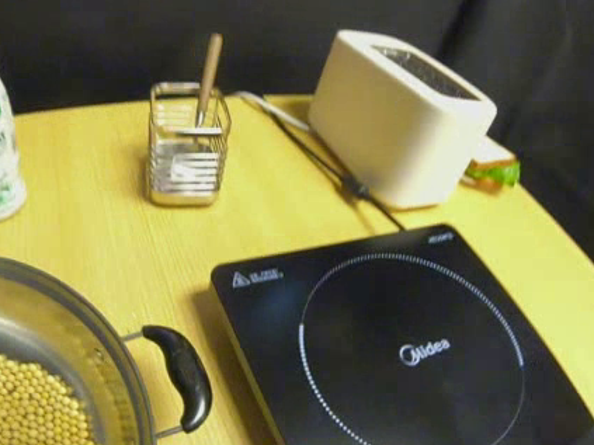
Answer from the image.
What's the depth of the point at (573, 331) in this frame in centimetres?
Roughly 42.2 cm.
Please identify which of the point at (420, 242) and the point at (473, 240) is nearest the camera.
Pretty sure it's the point at (420, 242).
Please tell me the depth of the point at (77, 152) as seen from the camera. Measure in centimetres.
Depth: 48.2 cm.
